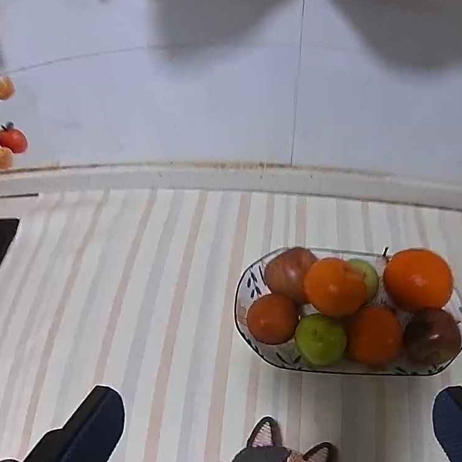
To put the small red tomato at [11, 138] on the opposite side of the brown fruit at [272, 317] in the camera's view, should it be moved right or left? Right
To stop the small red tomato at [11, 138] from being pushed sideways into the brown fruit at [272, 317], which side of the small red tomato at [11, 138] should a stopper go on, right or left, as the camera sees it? Right
